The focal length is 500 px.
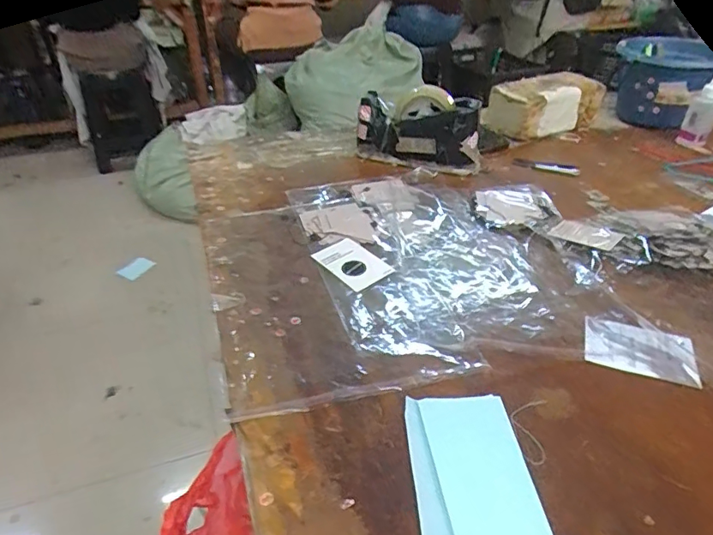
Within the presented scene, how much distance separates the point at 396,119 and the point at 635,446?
56.2 cm

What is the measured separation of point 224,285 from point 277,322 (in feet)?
0.297

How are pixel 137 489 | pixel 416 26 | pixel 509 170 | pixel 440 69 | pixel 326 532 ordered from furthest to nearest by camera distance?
1. pixel 440 69
2. pixel 416 26
3. pixel 137 489
4. pixel 509 170
5. pixel 326 532

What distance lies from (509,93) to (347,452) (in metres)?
0.735

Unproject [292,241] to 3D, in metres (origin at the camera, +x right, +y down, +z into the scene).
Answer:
(-0.084, -0.034, 0.655)

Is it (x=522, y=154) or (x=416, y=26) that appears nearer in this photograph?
(x=522, y=154)

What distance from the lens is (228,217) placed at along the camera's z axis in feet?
2.285

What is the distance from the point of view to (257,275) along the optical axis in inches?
23.38

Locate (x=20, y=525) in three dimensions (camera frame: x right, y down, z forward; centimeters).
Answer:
(-73.9, 56.7, 110.2)

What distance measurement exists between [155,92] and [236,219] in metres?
1.889

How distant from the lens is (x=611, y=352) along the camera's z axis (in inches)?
19.58

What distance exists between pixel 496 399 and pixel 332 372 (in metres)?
0.152

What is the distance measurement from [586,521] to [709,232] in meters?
0.444

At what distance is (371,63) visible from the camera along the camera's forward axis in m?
2.092

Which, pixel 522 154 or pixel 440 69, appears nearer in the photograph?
pixel 522 154

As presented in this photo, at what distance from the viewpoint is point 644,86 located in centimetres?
90.0

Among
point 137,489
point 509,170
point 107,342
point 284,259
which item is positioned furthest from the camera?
point 107,342

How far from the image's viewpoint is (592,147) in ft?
2.954

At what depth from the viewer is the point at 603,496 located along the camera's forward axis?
377mm

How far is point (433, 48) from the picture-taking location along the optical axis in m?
2.198

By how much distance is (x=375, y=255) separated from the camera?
24.74 inches

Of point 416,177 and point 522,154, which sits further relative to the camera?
point 522,154

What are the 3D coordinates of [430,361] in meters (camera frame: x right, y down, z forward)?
(0.072, 0.092, 0.488)
